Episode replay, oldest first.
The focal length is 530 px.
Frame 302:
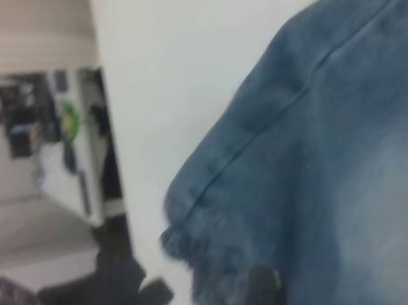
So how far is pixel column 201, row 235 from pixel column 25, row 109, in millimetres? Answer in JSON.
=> {"result_mm": 2136}
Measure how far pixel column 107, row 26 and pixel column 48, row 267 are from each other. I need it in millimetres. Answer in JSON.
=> {"result_mm": 2002}
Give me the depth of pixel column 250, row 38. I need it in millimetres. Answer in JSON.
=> {"result_mm": 408}
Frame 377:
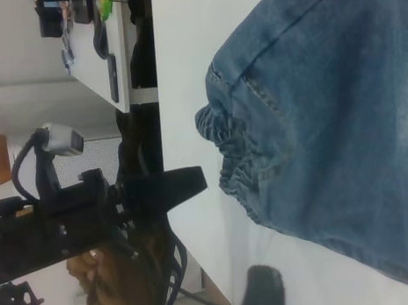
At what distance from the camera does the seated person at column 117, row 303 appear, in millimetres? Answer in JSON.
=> {"result_mm": 1605}
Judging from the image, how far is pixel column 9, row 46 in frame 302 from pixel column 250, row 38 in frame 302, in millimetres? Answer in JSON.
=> {"result_mm": 528}
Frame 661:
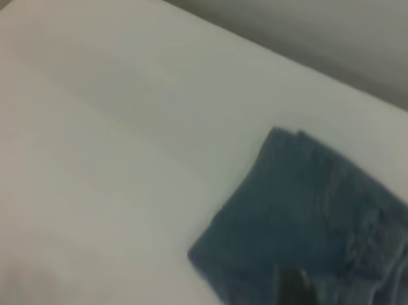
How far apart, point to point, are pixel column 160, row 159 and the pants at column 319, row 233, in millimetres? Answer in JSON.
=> {"result_mm": 244}
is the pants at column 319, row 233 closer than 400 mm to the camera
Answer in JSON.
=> {"result": false}
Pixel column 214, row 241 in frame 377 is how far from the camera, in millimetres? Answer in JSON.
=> {"result_mm": 663}
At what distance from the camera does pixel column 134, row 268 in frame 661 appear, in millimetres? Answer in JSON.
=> {"result_mm": 670}
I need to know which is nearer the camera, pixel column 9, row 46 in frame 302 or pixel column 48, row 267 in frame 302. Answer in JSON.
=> {"result": "pixel column 9, row 46 in frame 302"}
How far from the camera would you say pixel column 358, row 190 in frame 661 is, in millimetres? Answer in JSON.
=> {"result_mm": 666}
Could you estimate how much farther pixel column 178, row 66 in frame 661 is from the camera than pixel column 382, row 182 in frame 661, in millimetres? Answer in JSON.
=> {"result_mm": 153}
